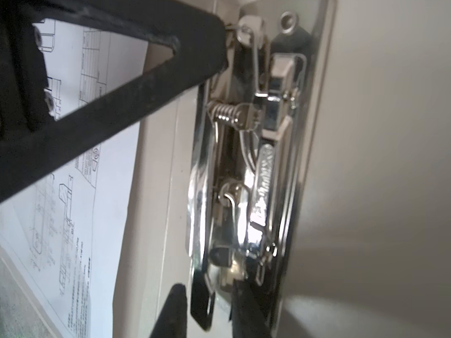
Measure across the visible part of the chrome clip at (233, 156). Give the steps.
Actual size ≈ 4.1 cm
Endpoints: (193, 149), (305, 169)
Size in the image = √((305 − 193)² + (169 − 149)²) = 114 px
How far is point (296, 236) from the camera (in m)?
0.088
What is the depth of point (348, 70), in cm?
7.4
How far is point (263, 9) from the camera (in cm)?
9.0
